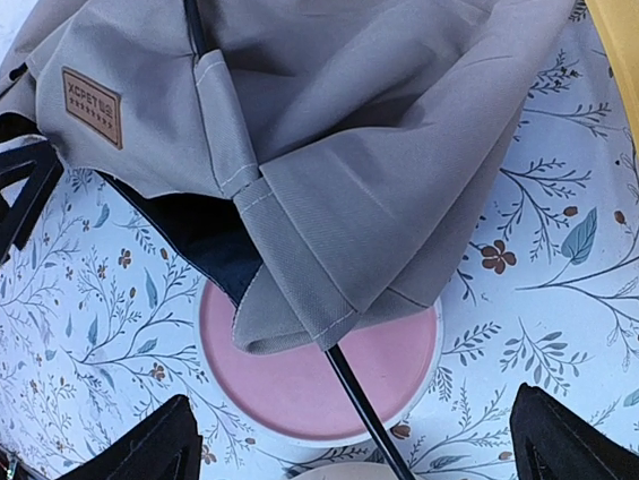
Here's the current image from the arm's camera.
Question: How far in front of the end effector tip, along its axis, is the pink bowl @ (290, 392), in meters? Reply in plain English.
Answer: The along-axis distance from the fingertips to the pink bowl @ (290, 392) works out to 0.059 meters.

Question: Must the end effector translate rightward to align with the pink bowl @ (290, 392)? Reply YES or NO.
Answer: NO

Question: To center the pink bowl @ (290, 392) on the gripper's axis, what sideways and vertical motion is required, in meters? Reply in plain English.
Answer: Aligning the claw with the pink bowl @ (290, 392) in gripper coordinates takes 0.031 meters to the left and 0.061 meters down.

